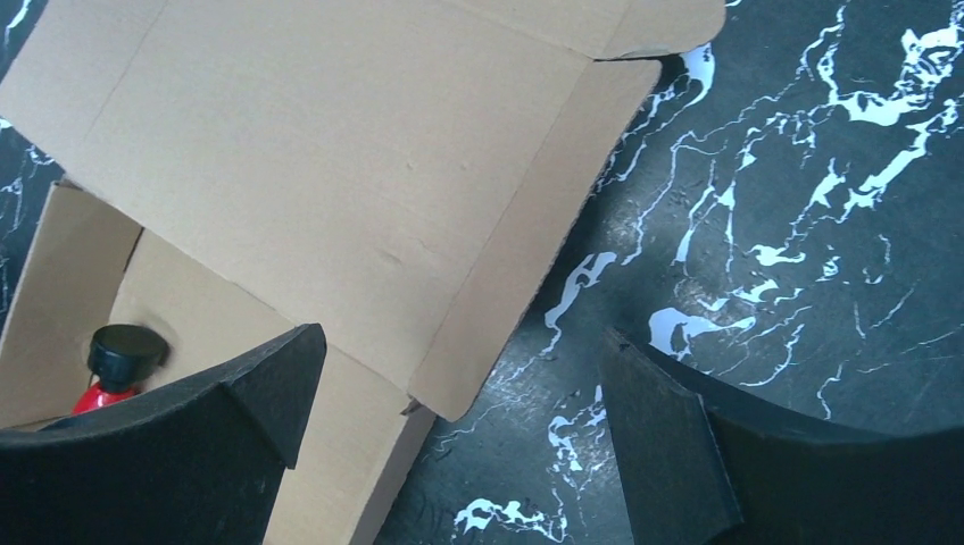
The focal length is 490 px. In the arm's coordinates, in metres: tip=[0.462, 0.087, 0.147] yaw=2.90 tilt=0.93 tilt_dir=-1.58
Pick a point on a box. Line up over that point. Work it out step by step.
Box: at (352, 147)
Going straight down, the gripper lands at: (507, 321)
Offset right in the picture: about -0.082 m
Offset up in the picture: about 0.086 m
Picture right, in the arm's axes = (cos(yaw), sin(yaw)) = (cos(2.90), sin(2.90)) = (-0.971, 0.239)
Picture up, in the arm's axes = (-sin(yaw), cos(yaw)) = (-0.239, -0.971)
Move = offset right * picture right + offset up * picture up = -0.082 * (-0.971, 0.239) + 0.086 * (-0.239, -0.971) = (0.059, -0.103) m
Goal = tip + move = (0.462, 0.087) + (0.059, -0.103) = (0.521, -0.016) m
Length of the move = sqrt(0.059^2 + (-0.103)^2) = 0.119 m
Lined up to begin with (within 0.02 m)? 0.119 >= 0.02, so no
